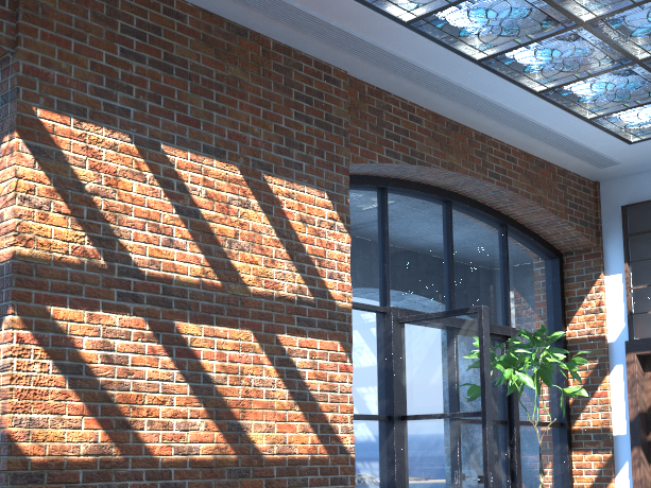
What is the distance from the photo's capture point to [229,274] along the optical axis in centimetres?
543

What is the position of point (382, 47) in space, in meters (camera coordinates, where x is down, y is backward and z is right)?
(-1.25, -6.19, 0.37)

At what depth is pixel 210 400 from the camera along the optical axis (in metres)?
5.16

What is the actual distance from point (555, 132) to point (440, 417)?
2.58 meters

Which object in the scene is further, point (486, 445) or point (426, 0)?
point (486, 445)

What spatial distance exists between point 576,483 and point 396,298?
2922mm

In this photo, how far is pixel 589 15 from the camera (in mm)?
5856

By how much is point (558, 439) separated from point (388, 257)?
114 inches

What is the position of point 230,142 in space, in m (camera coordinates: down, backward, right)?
(-0.59, -5.62, -0.56)

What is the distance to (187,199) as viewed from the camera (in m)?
5.29

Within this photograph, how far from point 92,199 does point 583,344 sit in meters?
5.60

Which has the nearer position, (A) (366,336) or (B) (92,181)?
(B) (92,181)

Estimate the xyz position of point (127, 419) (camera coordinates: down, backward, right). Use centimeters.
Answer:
(90, -474, -101)

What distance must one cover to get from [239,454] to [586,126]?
13.6ft

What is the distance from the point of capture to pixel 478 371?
665cm

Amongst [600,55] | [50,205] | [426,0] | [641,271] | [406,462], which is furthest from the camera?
[641,271]

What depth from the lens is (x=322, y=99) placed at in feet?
20.7

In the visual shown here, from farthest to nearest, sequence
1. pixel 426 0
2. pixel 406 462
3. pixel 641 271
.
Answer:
pixel 641 271
pixel 406 462
pixel 426 0

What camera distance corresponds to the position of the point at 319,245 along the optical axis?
238 inches

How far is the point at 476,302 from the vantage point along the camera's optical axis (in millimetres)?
8139

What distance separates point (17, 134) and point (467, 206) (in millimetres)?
4467

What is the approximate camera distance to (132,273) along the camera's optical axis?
16.2ft
